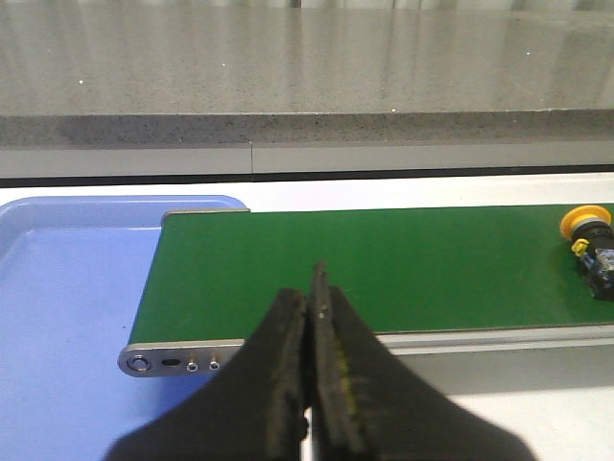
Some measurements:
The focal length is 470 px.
Of the spot at pixel (541, 438) and the spot at pixel (7, 214), the shallower in depth is the spot at pixel (541, 438).
Straight-line distance, the spot at pixel (541, 438) to the spot at pixel (117, 106): 53 centimeters.
The spot at pixel (171, 391) appears at a camera distance of 35 centimeters.
The range from the camera to the spot at pixel (117, 106) is 56 centimeters.
Taking depth into account, the spot at pixel (469, 86) and the spot at pixel (171, 391) are 56 centimeters apart.
Of the spot at pixel (469, 86) and the spot at pixel (94, 283), the shallower in depth is the spot at pixel (94, 283).
The 3D distance between the spot at pixel (72, 81) and the spot at pixel (94, 283) comes to 32 centimeters.
The estimated depth of the spot at pixel (72, 81) from the camera is 63 centimeters.
